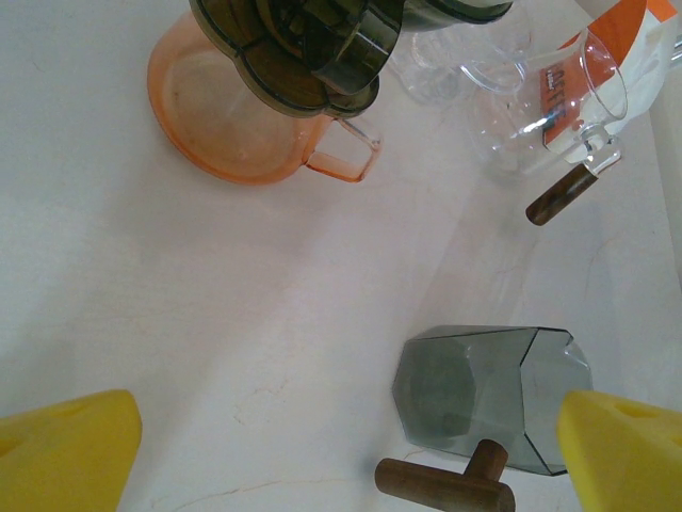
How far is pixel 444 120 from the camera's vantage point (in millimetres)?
386

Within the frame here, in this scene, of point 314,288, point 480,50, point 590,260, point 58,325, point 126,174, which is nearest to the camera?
point 58,325

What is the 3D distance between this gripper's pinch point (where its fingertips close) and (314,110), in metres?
0.13

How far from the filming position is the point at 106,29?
225 millimetres

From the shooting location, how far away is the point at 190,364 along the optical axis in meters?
0.22

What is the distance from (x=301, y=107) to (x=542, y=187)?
38.0 centimetres

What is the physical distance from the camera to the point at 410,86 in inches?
14.42

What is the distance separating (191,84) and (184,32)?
0.03 meters

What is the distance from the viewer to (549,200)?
1.206 feet

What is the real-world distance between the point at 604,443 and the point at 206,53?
0.885 ft

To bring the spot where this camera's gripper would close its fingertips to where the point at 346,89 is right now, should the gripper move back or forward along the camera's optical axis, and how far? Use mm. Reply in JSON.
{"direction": "forward", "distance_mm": 50}

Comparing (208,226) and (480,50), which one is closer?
(208,226)

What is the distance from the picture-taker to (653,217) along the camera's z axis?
658 mm

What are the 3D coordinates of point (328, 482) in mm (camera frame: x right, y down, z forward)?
(-8, 135, 248)

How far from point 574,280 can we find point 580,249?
0.05 m

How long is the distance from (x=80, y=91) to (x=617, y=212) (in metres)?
0.63

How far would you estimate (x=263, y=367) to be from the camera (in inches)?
9.41

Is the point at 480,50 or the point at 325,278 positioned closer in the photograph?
the point at 325,278

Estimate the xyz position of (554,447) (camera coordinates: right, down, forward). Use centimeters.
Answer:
(11.1, 10.0, 21.6)

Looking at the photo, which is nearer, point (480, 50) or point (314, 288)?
point (314, 288)

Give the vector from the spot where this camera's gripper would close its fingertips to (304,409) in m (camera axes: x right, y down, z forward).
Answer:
(-0.024, 0.056, 0.155)

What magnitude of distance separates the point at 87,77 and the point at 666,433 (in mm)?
266

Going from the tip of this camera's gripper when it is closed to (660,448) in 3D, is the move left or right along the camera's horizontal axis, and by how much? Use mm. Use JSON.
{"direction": "right", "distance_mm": 48}

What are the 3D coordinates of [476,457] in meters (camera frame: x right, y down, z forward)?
(0.073, 0.109, 0.224)

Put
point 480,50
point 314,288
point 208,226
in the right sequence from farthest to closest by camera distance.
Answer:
point 480,50 > point 314,288 > point 208,226

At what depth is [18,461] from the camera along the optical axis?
6.3cm

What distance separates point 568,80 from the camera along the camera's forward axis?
372 mm
